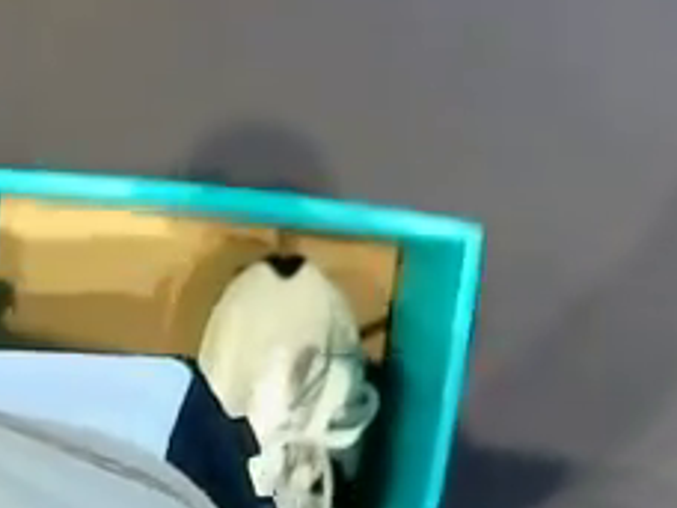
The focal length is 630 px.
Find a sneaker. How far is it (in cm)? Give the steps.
Location: (283, 363)
Edges: (250, 269), (335, 497)
Apparent size = √((335 - 250)² + (497 - 269)²) = 243 px
True size ≈ 13.7 cm
Depth = focal length × true size / apparent size = 630 × 13.7 / 243 = 35.5 cm
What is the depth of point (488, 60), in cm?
39.8
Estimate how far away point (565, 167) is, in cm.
40.6
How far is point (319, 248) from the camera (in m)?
0.406
